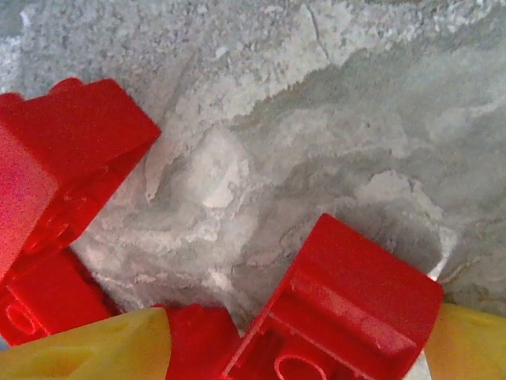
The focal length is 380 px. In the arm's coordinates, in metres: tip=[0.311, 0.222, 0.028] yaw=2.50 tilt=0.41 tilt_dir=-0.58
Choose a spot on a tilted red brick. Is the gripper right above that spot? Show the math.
Tilted red brick: pixel (345, 312)
Spot straight below the gripper: (298, 324)
Error right in the image ≈ 0.013 m
Error up in the image ≈ 0.015 m
Image right, in the arm's axes = (cos(yaw), sin(yaw)) = (cos(2.50), sin(2.50)) = (-0.801, 0.598)
Image up, in the arm's axes = (-sin(yaw), cos(yaw)) = (-0.598, -0.801)
Move = error right × image right + error up × image up = 0.013 × (-0.801, 0.598) + 0.015 × (-0.598, -0.801) = (-0.019, -0.004) m
Goal = tip + move = (0.311, 0.222) + (-0.019, -0.004) = (0.292, 0.218) m
Length of the move = √((-0.019)² + (-0.004)²) = 0.019 m
Lined up (within 0.02 m)? 0.019 < 0.02, so yes
